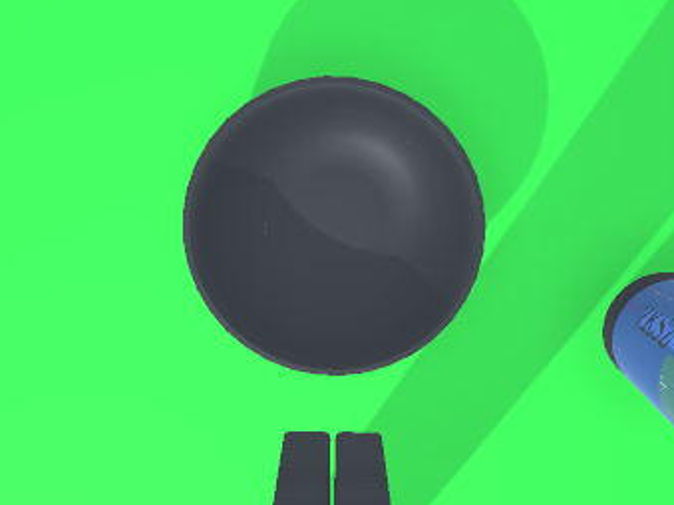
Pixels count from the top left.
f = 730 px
- The bowl located at column 333, row 225 is how far from the camera?
- Close to 36.2 centimeters.
- Taking 20 centimeters as the threshold, is the point at column 527, row 386 beyond it from the camera? (Y/N)
- Y
- What distance separates the point at column 209, row 162 from the camera?
- Close to 32.3 centimeters.
- How far off is the point at column 661, row 488 from whoever took this picture?
- Looks like 39.0 centimeters.
- the depth at the point at column 525, row 436?
- About 38.6 centimeters from the camera.
- Calculate the distance from the bowl located at column 333, row 225 to the point at column 525, row 436.
- roughly 15.4 centimeters
- Quick one: depth of the point at column 444, row 502?
- Somewhere near 39.5 centimeters.
